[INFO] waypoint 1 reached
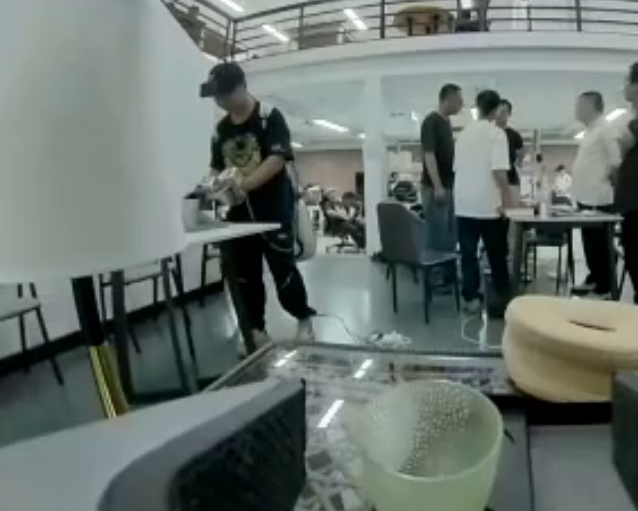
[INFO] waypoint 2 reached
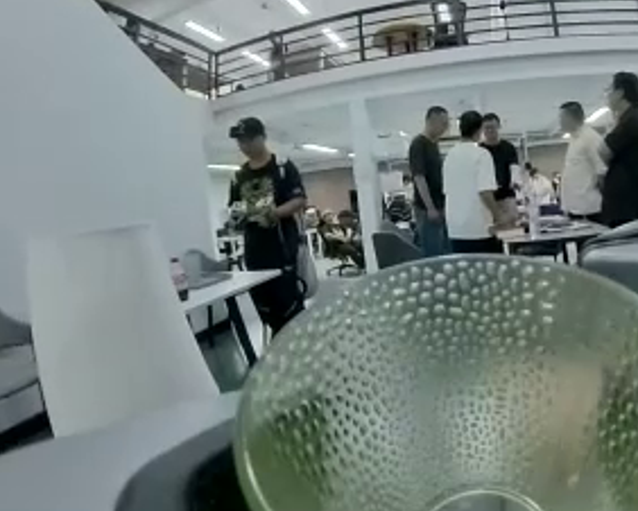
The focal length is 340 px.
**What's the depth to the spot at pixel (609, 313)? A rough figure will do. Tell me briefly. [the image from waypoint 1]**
Around 0.3 metres.

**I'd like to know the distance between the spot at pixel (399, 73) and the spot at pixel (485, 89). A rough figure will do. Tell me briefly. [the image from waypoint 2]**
Just about 1.1 metres.

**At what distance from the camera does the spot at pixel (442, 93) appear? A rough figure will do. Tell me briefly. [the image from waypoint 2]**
3.8 metres from the camera.

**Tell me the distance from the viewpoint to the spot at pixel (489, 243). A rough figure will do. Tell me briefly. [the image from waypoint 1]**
2.1 metres or so.

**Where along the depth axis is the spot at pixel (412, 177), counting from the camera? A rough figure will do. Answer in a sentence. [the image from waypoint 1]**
It's roughly 4.3 metres from the lens.

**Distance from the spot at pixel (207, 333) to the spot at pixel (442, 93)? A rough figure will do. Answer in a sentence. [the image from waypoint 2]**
The distance is about 3.7 metres.

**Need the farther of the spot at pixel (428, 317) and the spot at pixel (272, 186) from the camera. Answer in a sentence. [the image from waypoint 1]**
The spot at pixel (428, 317), it's more distant.

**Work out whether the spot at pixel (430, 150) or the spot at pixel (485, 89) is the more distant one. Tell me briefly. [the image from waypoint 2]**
The spot at pixel (485, 89).

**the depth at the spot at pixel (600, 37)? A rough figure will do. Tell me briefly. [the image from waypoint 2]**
Depth: 2.5 metres.

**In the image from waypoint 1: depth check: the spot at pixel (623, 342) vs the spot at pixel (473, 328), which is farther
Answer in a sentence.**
The spot at pixel (473, 328) is more distant.

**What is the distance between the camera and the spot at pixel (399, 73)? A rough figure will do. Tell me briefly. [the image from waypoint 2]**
Looks like 3.8 metres.

